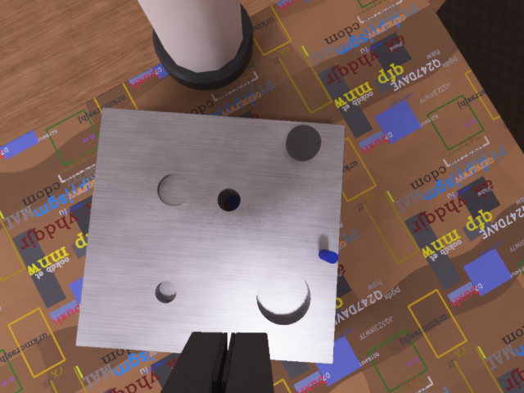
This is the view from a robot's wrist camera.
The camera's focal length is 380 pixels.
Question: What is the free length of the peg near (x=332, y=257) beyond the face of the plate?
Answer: 34mm

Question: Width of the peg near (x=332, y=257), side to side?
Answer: 8mm

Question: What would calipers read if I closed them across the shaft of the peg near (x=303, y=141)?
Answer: 26mm

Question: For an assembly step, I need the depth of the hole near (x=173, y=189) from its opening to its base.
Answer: 5mm

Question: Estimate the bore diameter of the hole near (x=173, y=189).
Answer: 25mm

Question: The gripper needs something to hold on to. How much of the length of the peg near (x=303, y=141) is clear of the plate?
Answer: 9mm

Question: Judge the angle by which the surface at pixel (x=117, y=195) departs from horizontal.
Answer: 0°

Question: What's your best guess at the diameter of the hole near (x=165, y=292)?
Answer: 16mm

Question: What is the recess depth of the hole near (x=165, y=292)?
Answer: 12mm

